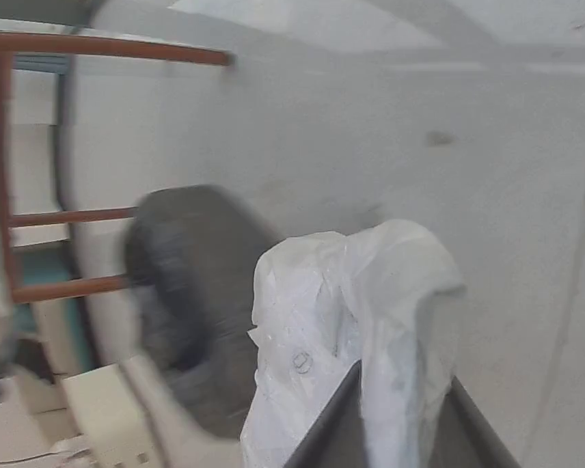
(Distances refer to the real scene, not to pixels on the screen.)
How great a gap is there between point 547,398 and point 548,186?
0.778 feet

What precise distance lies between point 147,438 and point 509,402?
2.09 metres

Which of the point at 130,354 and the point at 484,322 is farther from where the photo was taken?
the point at 130,354

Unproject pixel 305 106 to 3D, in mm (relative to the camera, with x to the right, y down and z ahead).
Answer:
(13, -180, 491)

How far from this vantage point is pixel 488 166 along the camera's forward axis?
30.6cm

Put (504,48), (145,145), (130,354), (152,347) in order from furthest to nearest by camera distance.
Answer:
(130,354)
(145,145)
(152,347)
(504,48)

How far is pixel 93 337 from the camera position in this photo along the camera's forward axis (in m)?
2.83

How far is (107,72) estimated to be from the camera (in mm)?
1338

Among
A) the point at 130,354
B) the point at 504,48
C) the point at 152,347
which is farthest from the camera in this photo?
the point at 130,354

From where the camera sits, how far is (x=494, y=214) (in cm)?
31.3

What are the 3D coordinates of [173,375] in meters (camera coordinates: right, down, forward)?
(-0.135, 0.154, 0.394)

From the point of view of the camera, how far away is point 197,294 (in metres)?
0.27

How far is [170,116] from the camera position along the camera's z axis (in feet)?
2.82

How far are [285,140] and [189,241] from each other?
0.971 feet

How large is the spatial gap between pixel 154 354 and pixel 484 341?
0.37m

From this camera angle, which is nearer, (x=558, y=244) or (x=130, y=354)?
(x=558, y=244)

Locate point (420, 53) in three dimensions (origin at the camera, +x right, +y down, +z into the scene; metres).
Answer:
(0.132, -0.197, 0.336)

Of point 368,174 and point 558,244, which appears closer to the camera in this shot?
point 558,244

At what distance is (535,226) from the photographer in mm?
282

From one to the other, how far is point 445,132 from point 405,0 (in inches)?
6.51

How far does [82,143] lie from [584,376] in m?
2.28

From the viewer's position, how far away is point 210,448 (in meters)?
1.22

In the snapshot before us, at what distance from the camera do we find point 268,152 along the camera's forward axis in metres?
0.57
